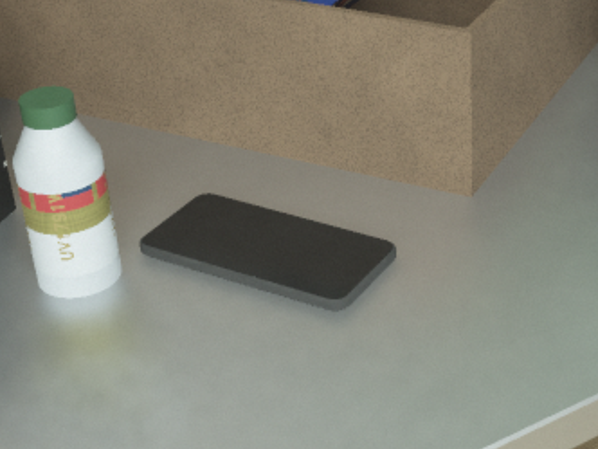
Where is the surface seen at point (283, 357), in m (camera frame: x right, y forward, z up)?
(-0.008, 0.708, -0.074)

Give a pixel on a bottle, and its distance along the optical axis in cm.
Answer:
(65, 197), 73.9 cm

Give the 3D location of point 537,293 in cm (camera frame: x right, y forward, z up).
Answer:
(14.3, 74.1, -4.1)

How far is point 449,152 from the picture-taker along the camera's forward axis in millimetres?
832

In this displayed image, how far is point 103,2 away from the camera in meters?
0.919

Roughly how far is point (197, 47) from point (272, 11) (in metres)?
0.075

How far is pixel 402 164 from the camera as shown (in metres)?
0.857

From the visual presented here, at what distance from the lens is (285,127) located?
892mm

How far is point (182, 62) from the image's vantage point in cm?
91.0

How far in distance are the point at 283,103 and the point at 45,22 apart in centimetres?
20.1

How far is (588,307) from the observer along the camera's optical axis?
2.376ft

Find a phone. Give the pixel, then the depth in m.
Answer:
[271, 251], 0.787 m

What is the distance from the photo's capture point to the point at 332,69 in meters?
0.846

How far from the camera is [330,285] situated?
2.460 ft
